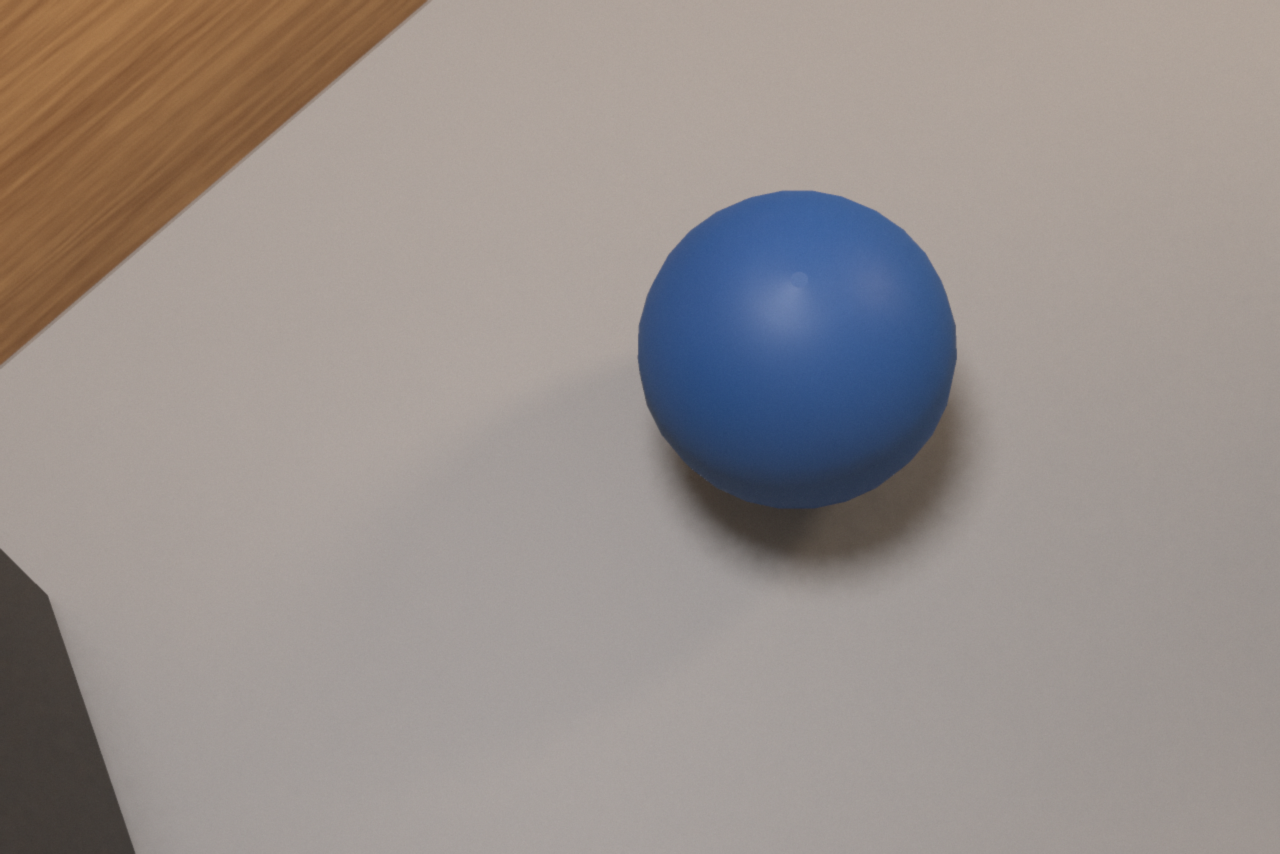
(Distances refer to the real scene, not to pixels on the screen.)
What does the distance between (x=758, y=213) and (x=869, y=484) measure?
0.060 m

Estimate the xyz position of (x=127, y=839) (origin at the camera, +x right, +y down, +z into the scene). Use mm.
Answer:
(-107, 86, 443)

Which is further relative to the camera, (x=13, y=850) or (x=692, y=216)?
(x=692, y=216)

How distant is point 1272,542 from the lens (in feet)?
1.512

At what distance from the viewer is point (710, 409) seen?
423 mm

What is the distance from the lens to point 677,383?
426 mm

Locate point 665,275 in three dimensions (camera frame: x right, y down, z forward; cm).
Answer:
(0.5, -3.1, 43.5)

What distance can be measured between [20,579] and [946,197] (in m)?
0.224

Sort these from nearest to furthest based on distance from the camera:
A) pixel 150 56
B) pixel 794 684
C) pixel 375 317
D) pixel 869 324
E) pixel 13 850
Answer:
pixel 13 850 < pixel 869 324 < pixel 794 684 < pixel 375 317 < pixel 150 56

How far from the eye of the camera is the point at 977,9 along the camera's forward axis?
0.515 m

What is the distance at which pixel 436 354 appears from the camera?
48.8 cm

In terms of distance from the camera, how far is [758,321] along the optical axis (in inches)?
16.35

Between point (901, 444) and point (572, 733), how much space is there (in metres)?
0.094

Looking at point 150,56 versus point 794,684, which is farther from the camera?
point 150,56

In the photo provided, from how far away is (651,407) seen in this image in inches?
17.41

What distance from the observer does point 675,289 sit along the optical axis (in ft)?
1.408

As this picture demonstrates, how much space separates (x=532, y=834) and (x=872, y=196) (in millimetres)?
167

